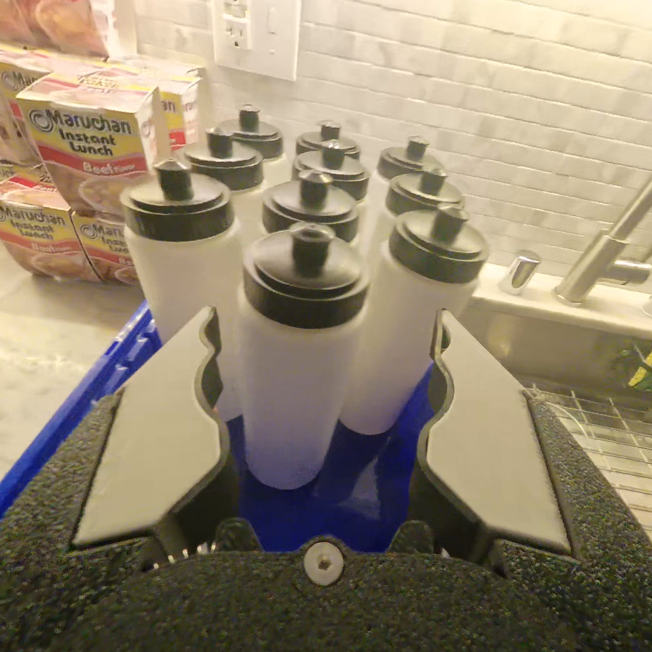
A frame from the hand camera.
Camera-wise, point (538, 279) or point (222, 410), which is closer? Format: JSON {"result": "point (222, 410)"}
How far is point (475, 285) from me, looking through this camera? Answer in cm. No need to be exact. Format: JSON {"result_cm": 23}
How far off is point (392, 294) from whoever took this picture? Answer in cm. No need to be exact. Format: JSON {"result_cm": 23}
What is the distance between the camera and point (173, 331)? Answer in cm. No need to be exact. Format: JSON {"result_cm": 25}
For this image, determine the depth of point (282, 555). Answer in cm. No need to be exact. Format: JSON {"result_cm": 5}
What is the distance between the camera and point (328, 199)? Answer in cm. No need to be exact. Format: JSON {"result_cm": 23}
